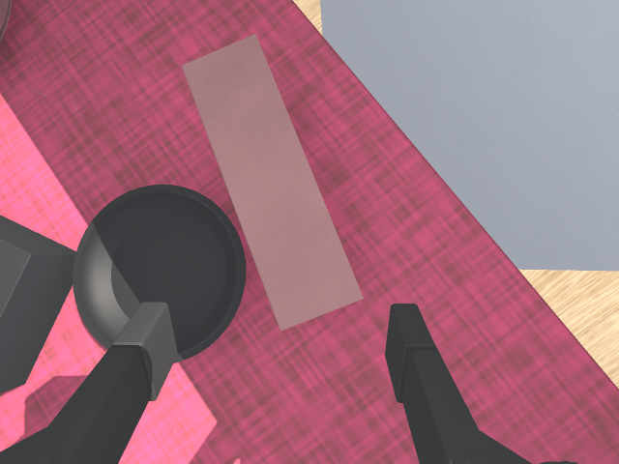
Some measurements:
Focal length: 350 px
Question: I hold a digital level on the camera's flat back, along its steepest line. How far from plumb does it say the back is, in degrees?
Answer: around 83°

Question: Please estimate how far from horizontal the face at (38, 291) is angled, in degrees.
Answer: around 90°

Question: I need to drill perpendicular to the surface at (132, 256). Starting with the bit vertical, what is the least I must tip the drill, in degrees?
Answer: around 0°

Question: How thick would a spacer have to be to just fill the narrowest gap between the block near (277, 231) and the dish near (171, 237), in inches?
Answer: around 0.6 in

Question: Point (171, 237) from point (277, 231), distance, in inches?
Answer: around 4.3 in

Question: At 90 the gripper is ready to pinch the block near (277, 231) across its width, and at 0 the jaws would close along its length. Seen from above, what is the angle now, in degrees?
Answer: around 68°

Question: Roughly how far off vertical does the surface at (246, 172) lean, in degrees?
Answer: around 90°

